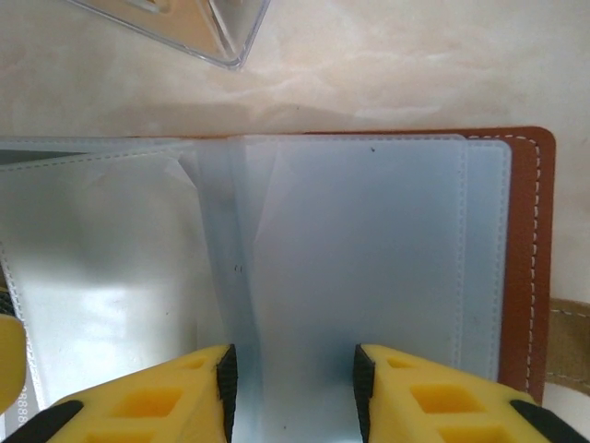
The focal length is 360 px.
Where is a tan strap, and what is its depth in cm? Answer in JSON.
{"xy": [568, 354], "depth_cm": 8.6}
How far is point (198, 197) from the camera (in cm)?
8.6
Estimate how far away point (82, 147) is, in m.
0.087
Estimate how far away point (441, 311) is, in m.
0.083
